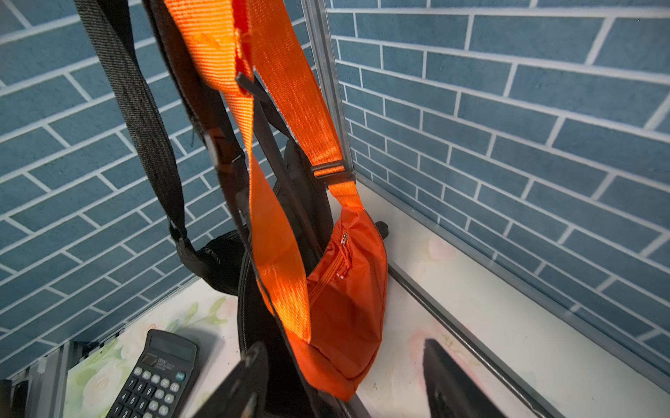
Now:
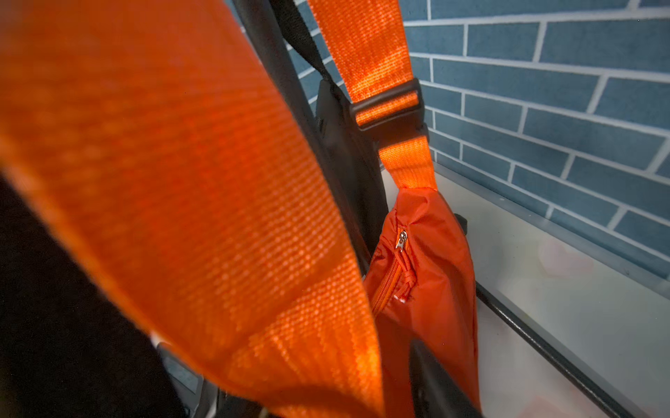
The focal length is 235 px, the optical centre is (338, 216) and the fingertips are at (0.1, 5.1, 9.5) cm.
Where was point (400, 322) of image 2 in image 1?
[339, 290]
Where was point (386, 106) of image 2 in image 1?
[329, 169]
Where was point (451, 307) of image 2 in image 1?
[370, 280]
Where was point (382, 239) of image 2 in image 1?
[332, 238]
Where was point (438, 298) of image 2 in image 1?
[362, 275]
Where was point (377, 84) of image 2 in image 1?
[324, 159]
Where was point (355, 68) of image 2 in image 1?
[313, 152]
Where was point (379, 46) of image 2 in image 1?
[325, 145]
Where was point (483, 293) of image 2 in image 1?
[393, 272]
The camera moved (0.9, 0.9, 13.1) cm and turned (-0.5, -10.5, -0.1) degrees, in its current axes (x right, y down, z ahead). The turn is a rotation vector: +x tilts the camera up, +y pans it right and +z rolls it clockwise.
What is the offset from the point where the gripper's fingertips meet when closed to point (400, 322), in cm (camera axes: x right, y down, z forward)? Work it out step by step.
Same point in image 1: (339, 290)
Lens distortion: small
Corrected for the turn = (339, 290) rotated by (0.5, 10.5, 0.1) degrees = (382, 289)
Shift in y = 289 - 322 = -33 px
Pixels from centre = 289 - 216 = 73 px
Depth = (focal length * move down - pixels from centre * move ahead) / shift = (235 * 0.9 - 73 * 13.1) / (-33) = (211.5 - 956.3) / (-33) = -744.8 / (-33) = 22.6 cm
Right of the camera ≈ 5.9 cm
Down from the camera ≈ 9.4 cm
Offset = (right, down, depth) - fingertips = (5.9, 9.4, 22.6) - (0.1, 5.1, 9.5) = (5.8, 4.3, 13.1) cm
Is that point where the fingertips would close? no
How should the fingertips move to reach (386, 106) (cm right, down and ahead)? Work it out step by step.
Same point in image 1: (329, 169)
Lens distortion: small
Corrected for the turn = (329, 169) rotated by (0.5, 10.5, 0.1) degrees = (372, 166)
Shift in y = 166 - 106 = 60 px
Pixels from centre = 166 - 216 = -50 px
Depth = (focal length * move down - pixels from centre * move ahead) / shift = (235 * 0.9 - (-50) * 13.1) / 60 = (211.5 - (-655)) / 60 = 866.5 / 60 = 14.4 cm
Right of the camera ≈ 2.9 cm
Down from the camera ≈ -6.3 cm
Offset = (right, down, depth) - fingertips = (2.9, -6.3, 14.4) - (0.1, 5.1, 9.5) = (2.8, -11.4, 4.9) cm
Is that point where the fingertips would close? no
